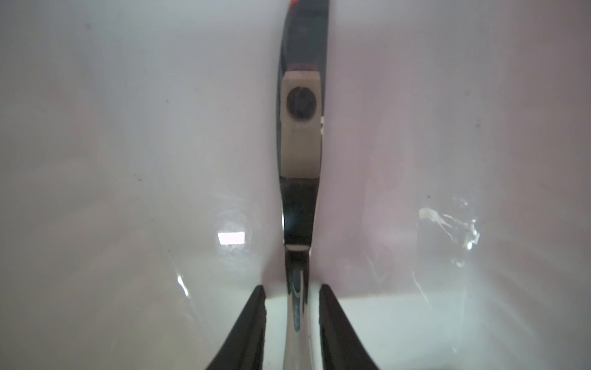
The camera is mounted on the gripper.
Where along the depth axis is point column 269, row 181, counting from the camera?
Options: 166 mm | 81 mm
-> 81 mm
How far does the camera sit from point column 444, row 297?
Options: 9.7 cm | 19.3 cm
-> 9.7 cm
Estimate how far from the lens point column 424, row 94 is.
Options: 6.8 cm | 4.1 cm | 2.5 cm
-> 6.8 cm
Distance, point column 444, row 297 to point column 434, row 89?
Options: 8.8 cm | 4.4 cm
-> 8.8 cm
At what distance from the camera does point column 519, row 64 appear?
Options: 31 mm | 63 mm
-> 63 mm
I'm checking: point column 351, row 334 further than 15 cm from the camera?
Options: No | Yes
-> No
